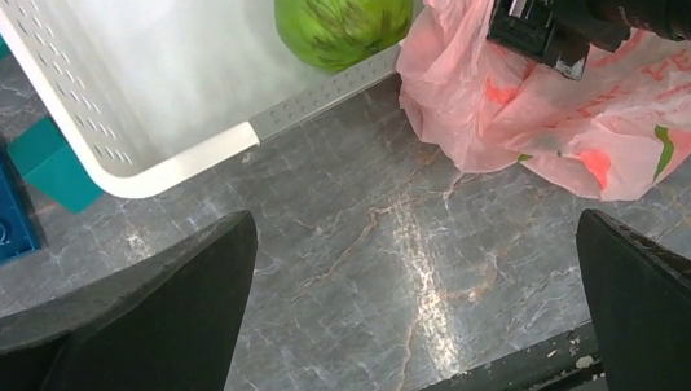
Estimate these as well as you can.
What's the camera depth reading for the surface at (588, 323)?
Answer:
36.6cm
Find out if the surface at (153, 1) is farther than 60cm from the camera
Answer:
no
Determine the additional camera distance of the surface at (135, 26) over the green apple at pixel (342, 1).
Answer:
4.8cm
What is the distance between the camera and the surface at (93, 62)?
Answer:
31.6cm
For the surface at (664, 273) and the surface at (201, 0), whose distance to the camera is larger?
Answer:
the surface at (201, 0)
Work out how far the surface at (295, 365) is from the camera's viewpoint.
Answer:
33.2cm
